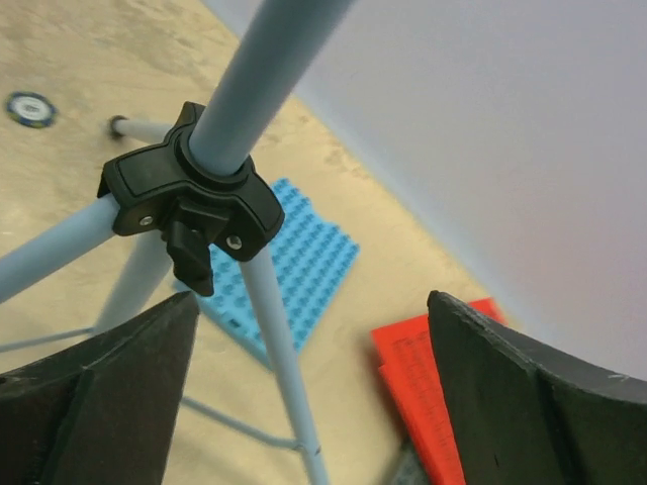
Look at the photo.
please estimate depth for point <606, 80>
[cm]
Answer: 49.4 cm
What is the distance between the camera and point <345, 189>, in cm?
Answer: 59.6 cm
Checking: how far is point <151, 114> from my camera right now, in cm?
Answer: 46.7 cm
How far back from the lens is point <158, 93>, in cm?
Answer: 48.8 cm
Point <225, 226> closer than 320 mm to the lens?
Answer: Yes
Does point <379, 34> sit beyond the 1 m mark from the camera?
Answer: No
